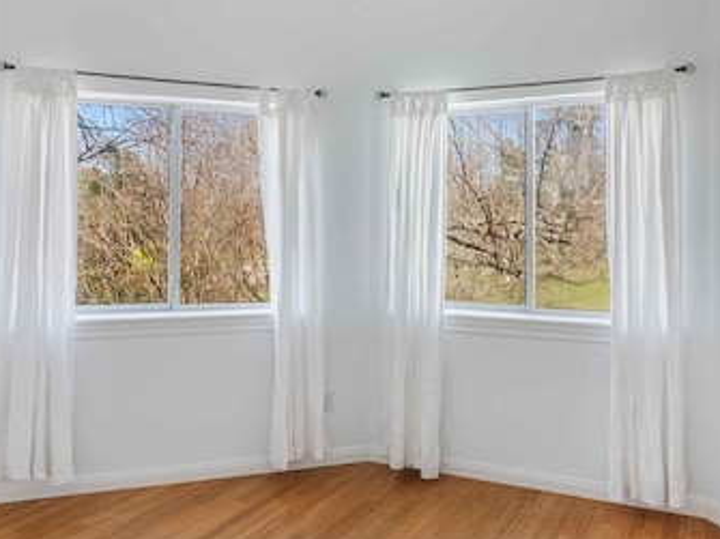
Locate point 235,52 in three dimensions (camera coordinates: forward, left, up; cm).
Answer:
(357, 70, 122)

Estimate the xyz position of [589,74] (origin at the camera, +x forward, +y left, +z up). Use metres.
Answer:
(3.24, -1.20, 1.02)

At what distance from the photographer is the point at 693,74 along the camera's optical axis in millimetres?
2995

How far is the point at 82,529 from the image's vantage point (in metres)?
3.18

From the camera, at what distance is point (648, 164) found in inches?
121

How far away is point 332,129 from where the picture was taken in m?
3.75

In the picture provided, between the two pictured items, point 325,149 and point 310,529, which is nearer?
point 310,529

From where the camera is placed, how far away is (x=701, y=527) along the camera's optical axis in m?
3.10

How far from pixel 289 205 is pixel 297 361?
2.88 feet

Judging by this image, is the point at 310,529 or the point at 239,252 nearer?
the point at 310,529

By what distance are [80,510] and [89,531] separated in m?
0.26

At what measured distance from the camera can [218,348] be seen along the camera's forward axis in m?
3.72

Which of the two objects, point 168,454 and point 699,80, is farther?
point 168,454

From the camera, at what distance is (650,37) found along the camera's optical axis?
3.08 meters

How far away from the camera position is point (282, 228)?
3.65 meters

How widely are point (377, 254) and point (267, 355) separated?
85cm

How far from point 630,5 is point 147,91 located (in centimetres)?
256

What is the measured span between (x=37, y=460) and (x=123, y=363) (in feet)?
1.90

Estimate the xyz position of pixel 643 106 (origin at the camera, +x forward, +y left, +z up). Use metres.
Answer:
(3.08, -1.40, 0.81)

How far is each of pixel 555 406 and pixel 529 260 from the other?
0.78m

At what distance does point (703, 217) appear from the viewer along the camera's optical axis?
119 inches
